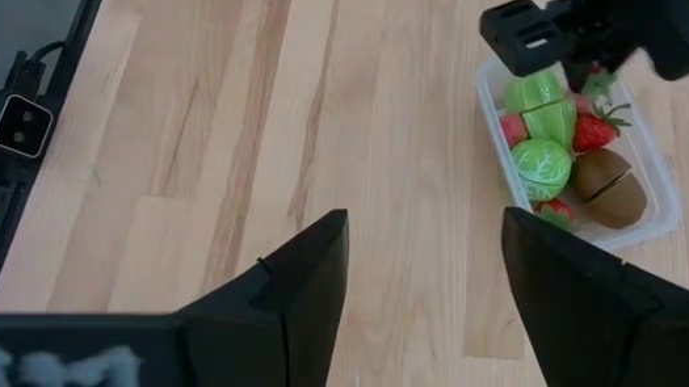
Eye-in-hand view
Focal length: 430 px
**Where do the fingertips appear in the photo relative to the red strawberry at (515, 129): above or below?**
below

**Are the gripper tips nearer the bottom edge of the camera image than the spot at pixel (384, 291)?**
no

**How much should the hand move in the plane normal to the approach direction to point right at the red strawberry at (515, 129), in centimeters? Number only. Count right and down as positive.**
[10.0, 5.1]

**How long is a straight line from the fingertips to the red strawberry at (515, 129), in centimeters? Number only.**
27.0

